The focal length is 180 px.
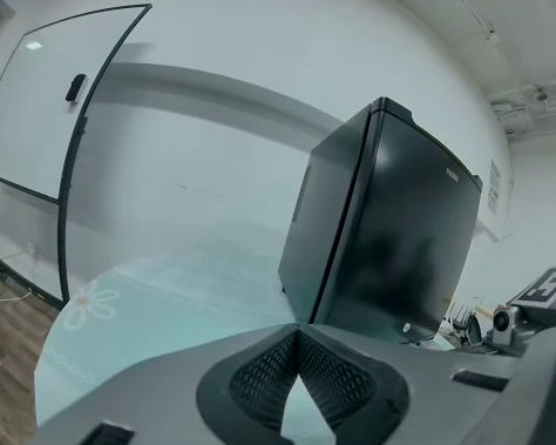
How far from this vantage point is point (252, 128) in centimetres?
78.7

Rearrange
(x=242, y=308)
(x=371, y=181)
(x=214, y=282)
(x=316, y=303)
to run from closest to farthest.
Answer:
(x=371, y=181) < (x=316, y=303) < (x=242, y=308) < (x=214, y=282)

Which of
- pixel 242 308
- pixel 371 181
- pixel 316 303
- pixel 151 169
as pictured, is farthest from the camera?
pixel 151 169

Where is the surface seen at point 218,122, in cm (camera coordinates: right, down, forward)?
(-27.9, -46.0, 75.8)

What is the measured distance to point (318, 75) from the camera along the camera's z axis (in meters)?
0.66

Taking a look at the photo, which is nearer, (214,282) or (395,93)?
(214,282)

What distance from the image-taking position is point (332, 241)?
0.29 meters

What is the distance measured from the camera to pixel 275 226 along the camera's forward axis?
0.85 m

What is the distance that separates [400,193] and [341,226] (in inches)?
4.45

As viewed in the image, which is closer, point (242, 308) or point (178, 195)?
point (242, 308)

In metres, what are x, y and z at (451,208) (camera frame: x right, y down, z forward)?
(0.355, -0.036, 0.268)

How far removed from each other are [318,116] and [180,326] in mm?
881

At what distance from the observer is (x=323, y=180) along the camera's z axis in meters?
0.41

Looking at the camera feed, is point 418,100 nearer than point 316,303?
No

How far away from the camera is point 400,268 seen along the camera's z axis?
26.4cm

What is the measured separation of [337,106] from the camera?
0.69 metres

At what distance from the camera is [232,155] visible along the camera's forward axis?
2.583ft

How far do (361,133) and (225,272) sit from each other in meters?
0.52

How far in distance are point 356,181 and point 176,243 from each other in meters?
0.81

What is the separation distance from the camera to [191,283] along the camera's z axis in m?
0.42

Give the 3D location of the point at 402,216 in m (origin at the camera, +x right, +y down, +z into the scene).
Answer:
(0.207, -0.012, 0.253)

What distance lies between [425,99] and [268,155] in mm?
1079

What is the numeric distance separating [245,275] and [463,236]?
0.63 meters
